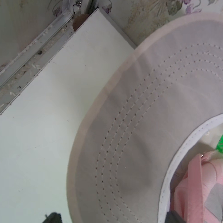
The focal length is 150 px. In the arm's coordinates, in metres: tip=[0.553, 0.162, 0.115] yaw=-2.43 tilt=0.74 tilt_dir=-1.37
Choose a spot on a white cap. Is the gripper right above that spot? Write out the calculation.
White cap: at (123, 139)
Spot straight below the gripper: (114, 218)
Error right in the image ≈ 0.004 m
Error up in the image ≈ 0.046 m
Image right, in the arm's axes = (cos(yaw), sin(yaw)) = (cos(-2.43), sin(-2.43)) = (-0.757, -0.653)
Image up, in the arm's axes = (-sin(yaw), cos(yaw)) = (0.653, -0.757)
Move = error right * image right + error up * image up = 0.004 * (-0.757, -0.653) + 0.046 * (0.653, -0.757) = (0.027, -0.037) m
Target = tip + move = (0.553, 0.162) + (0.027, -0.037) = (0.580, 0.125) m
Length of the move = sqrt(0.027^2 + (-0.037)^2) = 0.046 m
Lined up (within 0.02 m)? 0.046 >= 0.02, so no
